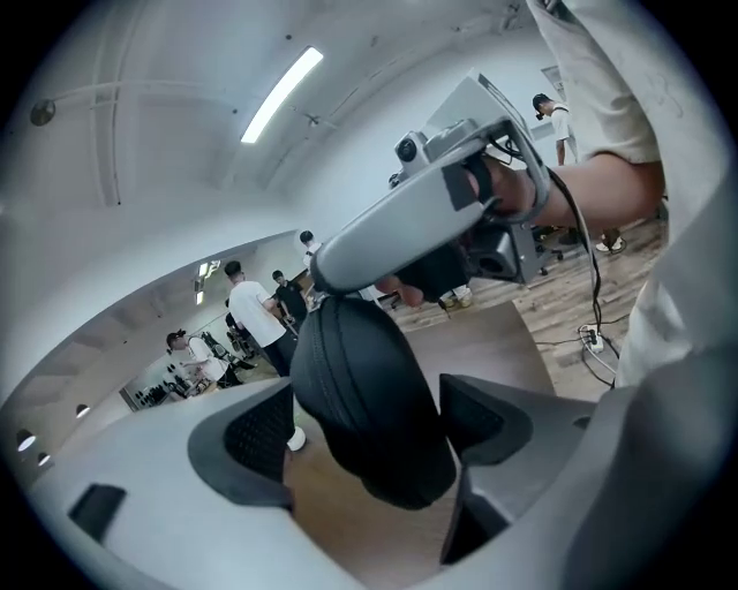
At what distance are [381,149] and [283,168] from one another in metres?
1.739

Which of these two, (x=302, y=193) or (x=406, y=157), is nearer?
(x=406, y=157)

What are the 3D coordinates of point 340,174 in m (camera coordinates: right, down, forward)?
(-0.432, -1.976, 2.552)

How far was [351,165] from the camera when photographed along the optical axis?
7.969ft

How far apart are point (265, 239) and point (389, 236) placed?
3.230 metres

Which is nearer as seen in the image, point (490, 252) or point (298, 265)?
point (490, 252)

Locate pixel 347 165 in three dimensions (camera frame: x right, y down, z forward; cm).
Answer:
(-30.9, -207.7, 244.4)

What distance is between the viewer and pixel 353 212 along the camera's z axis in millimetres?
2800

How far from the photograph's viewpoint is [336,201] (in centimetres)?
279.8

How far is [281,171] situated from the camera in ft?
8.401

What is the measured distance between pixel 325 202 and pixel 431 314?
101.12 inches

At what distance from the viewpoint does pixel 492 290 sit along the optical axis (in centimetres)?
174.1

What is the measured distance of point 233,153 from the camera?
1647 millimetres

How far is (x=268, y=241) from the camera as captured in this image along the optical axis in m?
2.832

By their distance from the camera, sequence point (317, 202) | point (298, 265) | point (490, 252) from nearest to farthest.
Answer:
point (490, 252), point (317, 202), point (298, 265)

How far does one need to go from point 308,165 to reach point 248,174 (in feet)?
3.538

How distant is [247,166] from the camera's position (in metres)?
2.143

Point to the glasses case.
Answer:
(351, 358)
